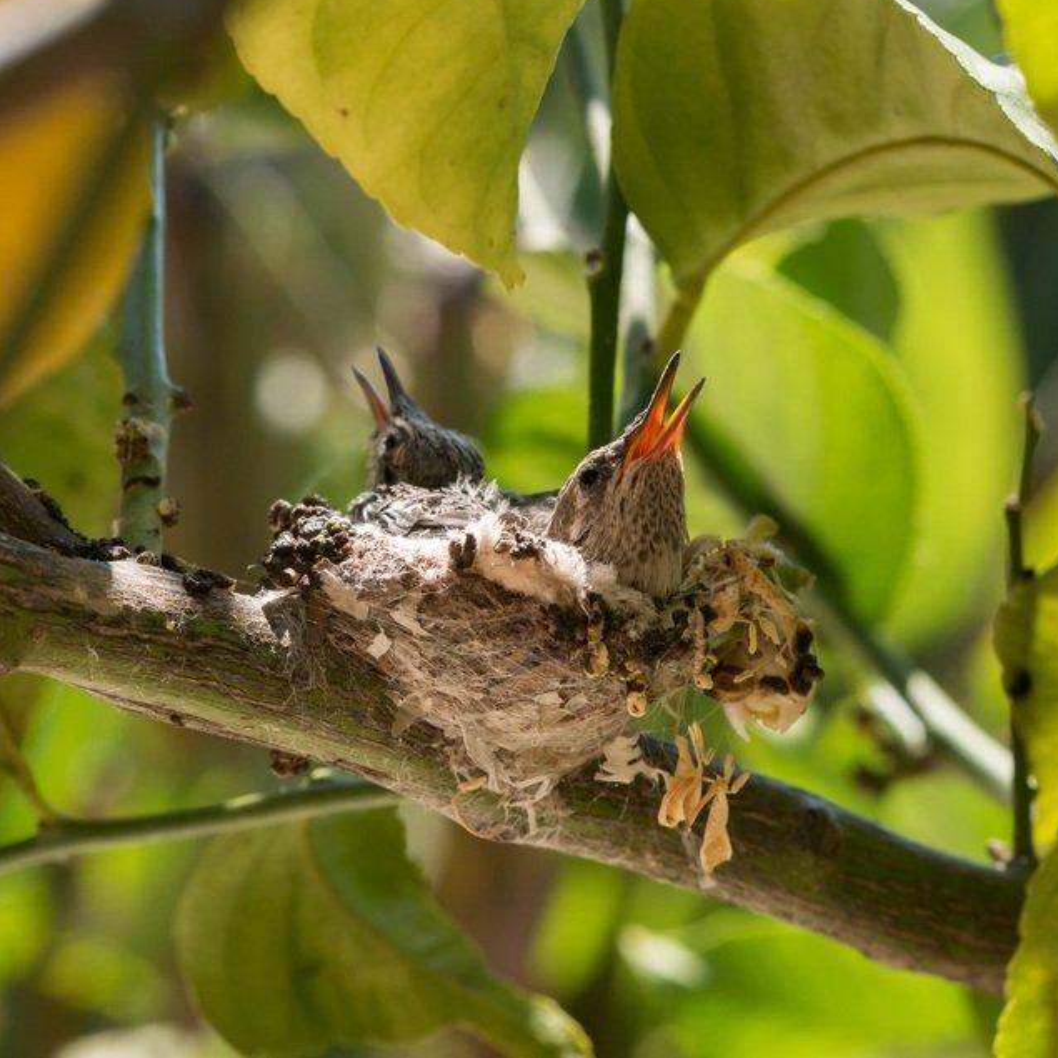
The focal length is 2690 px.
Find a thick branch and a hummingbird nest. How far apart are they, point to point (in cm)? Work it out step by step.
Thick branch: at (362, 732), depth ~ 25.3 cm
Hummingbird nest: at (533, 638), depth ~ 29.2 cm
Difference in the image plane ~ 1.7 cm
Depth difference = 29.2 - 25.3 = 3.9 cm
Total distance = sqrt(difference in the image plane**2 + depth difference**2) = sqrt(1.7**2 + 3.9**2) = 4.3 cm
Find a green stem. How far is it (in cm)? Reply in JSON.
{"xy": [90, 838], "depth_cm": 28.3}
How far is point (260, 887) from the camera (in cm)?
32.1
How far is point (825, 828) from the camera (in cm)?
27.0
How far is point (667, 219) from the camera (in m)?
0.289
